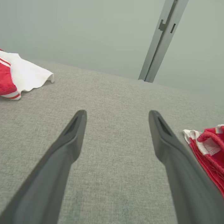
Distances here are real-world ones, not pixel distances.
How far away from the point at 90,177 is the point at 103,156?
0.101ft

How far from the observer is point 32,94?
257 mm

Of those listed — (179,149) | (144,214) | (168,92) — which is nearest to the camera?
(179,149)

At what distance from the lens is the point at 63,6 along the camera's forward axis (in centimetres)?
54.6

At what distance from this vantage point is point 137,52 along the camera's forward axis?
0.648 meters

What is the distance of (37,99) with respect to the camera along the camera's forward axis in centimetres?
25.0

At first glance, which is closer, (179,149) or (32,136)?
(179,149)

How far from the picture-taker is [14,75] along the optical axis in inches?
9.77

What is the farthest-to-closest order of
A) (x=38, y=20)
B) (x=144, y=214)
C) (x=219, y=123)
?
(x=38, y=20) > (x=219, y=123) > (x=144, y=214)

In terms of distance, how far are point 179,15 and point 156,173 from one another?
0.612 metres

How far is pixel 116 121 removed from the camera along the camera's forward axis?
0.248 m

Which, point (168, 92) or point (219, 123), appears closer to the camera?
point (219, 123)

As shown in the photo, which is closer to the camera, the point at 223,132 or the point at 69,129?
the point at 69,129

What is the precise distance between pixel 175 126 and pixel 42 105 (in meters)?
0.225

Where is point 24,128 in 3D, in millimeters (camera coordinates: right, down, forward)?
(-115, 21, 202)

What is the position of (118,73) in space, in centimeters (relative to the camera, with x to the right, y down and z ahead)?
(3.2, -17.9, 70.4)

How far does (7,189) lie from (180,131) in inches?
9.85

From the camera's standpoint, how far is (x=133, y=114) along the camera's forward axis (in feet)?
0.892

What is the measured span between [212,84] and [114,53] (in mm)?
510

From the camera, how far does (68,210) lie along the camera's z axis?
145 mm

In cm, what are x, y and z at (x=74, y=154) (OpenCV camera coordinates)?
(-2.0, 2.2, 8.1)

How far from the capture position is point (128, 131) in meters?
0.235

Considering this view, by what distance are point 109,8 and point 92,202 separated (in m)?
0.616
